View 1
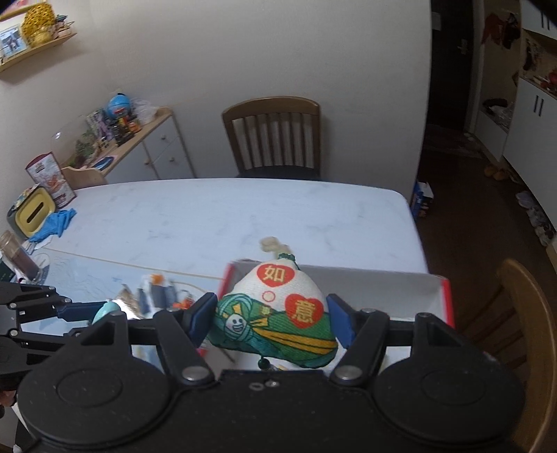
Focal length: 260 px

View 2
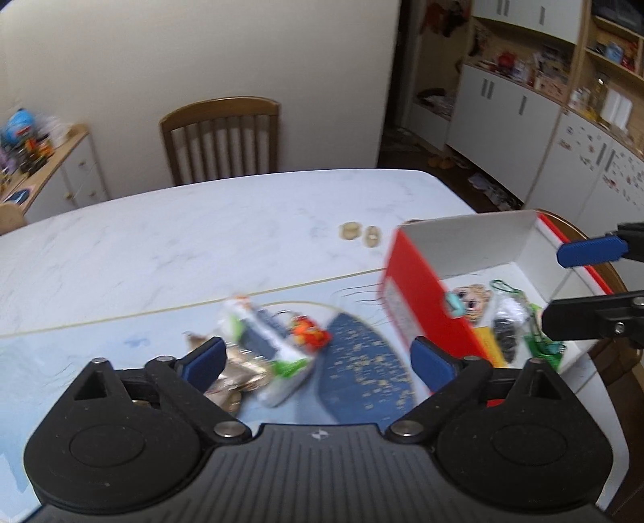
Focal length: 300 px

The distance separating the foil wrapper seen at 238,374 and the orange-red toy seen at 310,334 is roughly 8.5 centimeters.
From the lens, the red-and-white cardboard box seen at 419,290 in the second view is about 27.8 centimeters away.
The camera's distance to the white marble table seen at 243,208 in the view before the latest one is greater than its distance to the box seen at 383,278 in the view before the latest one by 27.4 centimeters.
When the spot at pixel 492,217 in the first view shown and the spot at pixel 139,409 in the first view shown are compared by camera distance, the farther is the spot at pixel 492,217 in the first view shown.
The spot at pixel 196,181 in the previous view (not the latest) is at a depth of 67.6 centimeters.
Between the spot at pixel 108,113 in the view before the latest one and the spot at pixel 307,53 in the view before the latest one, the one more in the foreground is the spot at pixel 307,53 in the view before the latest one.
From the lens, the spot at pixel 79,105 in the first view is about 86.4 centimeters away.
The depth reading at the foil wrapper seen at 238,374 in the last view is 25.4 centimeters.
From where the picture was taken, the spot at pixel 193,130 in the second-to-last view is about 125.9 centimeters away.
